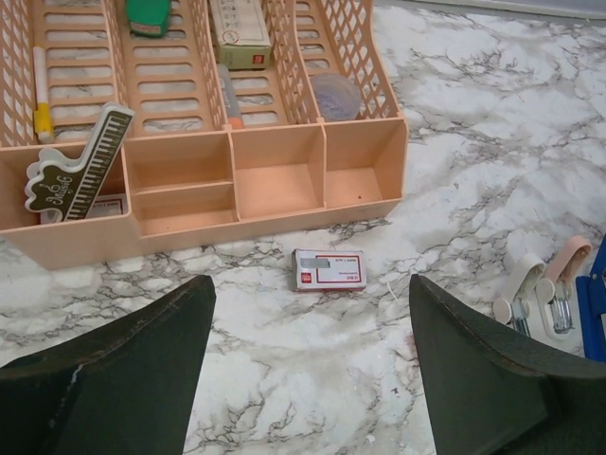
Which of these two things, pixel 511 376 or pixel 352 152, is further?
pixel 352 152

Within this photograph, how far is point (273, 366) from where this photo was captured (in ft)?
1.177

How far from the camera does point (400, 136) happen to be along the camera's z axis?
388 millimetres

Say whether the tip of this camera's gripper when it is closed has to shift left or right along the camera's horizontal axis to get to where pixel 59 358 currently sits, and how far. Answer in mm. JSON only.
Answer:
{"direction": "left", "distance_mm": 48}

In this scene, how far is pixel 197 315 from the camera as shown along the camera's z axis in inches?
5.12

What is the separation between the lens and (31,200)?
29.9 centimetres

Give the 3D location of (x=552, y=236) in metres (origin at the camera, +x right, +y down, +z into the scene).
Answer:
(0.301, 0.011, 0.473)

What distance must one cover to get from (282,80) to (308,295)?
235 millimetres

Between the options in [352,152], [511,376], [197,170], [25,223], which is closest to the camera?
[511,376]

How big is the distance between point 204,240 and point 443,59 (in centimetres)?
40.9

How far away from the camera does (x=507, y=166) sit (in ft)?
1.640

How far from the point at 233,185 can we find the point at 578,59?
60.2 centimetres

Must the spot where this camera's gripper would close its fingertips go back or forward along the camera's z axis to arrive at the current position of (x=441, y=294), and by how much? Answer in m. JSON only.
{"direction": "back", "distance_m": 0.033}

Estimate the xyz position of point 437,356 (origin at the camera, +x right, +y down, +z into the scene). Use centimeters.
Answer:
(3.7, 3.5, 10.9)

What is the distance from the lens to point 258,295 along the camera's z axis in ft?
1.248

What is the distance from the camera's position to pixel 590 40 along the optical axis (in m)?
0.640

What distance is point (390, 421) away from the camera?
0.359 meters

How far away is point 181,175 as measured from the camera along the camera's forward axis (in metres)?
0.368

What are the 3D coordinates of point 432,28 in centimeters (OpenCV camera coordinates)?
(18.3, -28.0, 56.9)

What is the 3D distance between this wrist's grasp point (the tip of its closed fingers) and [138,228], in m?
0.220

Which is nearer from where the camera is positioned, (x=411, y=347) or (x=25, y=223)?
(x=25, y=223)

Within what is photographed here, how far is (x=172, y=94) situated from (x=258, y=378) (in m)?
0.300

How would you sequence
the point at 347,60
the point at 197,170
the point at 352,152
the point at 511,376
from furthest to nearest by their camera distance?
the point at 347,60 > the point at 352,152 > the point at 197,170 > the point at 511,376

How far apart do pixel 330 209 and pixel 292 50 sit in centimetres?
16.2

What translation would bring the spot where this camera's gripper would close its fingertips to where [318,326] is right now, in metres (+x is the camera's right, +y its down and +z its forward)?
(0.012, 0.071, 0.231)

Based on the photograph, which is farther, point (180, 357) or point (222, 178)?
point (222, 178)

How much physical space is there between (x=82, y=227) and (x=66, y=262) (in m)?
0.070
